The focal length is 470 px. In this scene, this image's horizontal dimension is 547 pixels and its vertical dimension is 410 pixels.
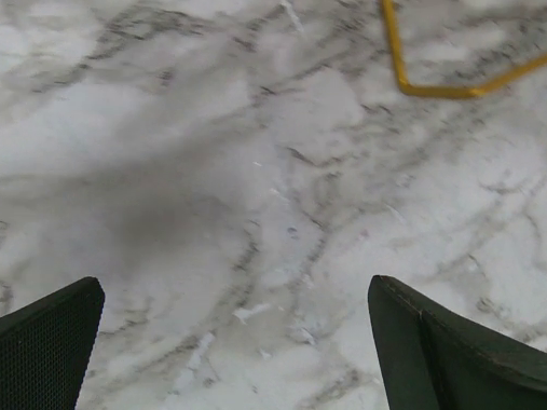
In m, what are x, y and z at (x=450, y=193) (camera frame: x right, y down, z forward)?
(0.091, -0.006, 0.244)

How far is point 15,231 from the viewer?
0.17 m

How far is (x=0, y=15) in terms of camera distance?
0.517 ft

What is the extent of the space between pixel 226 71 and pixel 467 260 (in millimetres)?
167

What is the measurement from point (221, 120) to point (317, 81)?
0.04m

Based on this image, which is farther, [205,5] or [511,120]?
[511,120]

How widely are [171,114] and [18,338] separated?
0.11 meters

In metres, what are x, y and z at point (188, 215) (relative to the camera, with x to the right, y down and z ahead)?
(-0.036, 0.005, 0.198)

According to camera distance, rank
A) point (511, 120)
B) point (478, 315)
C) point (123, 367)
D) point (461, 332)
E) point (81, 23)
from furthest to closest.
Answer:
point (478, 315)
point (511, 120)
point (123, 367)
point (81, 23)
point (461, 332)

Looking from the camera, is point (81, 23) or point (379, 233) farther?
point (379, 233)

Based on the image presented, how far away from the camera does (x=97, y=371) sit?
20.1 cm

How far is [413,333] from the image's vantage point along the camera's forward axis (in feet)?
0.36

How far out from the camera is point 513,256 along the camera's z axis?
0.891ft

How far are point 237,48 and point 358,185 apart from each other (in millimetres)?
84

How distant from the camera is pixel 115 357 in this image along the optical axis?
202 mm

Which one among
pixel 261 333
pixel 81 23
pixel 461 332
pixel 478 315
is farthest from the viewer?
pixel 478 315

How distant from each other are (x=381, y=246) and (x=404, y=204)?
0.078 feet

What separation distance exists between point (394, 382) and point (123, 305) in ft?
0.40

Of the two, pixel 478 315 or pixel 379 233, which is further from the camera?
pixel 478 315

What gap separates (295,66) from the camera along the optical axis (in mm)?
198

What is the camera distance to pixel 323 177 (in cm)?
21.6

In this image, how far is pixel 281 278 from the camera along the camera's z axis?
0.727ft

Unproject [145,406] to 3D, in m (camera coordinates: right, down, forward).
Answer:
(-0.061, 0.095, 0.213)
